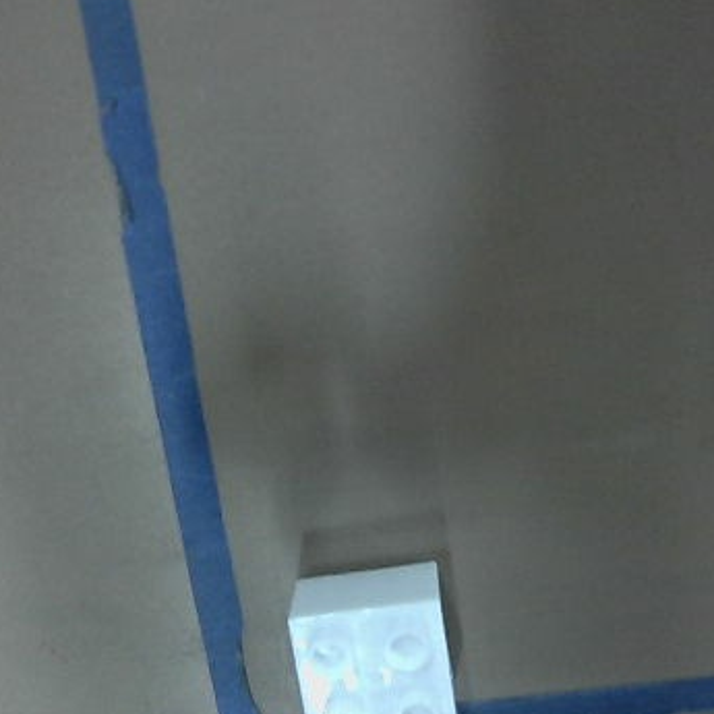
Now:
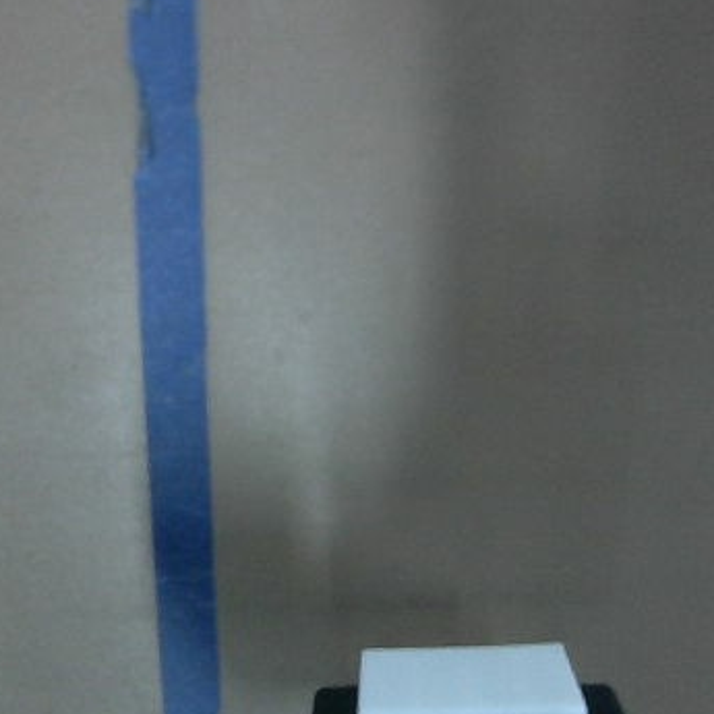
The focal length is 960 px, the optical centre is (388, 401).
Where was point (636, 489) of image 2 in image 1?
[534, 424]
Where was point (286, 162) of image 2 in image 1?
[233, 209]
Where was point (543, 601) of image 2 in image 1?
[475, 517]
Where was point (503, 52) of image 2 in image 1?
[383, 106]
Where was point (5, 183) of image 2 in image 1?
[29, 251]
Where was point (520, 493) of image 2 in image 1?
[445, 437]
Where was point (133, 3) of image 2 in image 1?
[103, 107]
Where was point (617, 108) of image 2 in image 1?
[476, 136]
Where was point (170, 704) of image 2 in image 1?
[204, 625]
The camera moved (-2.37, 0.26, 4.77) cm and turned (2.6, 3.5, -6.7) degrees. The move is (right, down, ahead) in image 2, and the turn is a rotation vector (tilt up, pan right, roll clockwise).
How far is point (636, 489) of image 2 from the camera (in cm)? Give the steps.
Same point in image 1: (534, 424)
Lens distortion: small
Without the rotation = (534, 424) rotated by (-2.6, -3.5, 6.7) degrees = (469, 481)
Disparity in x = 469 - 636 = -167 px
Pixels from centre = 469 - 388 = 81 px
Depth = (focal length * move right - pixels from centre * move ahead) / disparity = (960 * (-2.37) - 81 * 4.77) / (-167) = (-2275.2 - 386.37) / (-167) = -2661.57 / (-167) = 15.9 cm
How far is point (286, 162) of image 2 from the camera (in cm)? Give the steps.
Same point in image 1: (233, 209)
Lens distortion: small
Without the rotation = (233, 209) rotated by (-2.6, -3.5, 6.7) degrees = (195, 232)
Disparity in x = 195 - 286 = -91 px
Pixels from centre = 195 - 388 = -193 px
Depth = (focal length * move right - pixels from centre * move ahead) / disparity = (960 * (-2.37) - (-193) * 4.77) / (-91) = (-2275.2 - (-920.61)) / (-91) = -1354.59 / (-91) = 14.9 cm
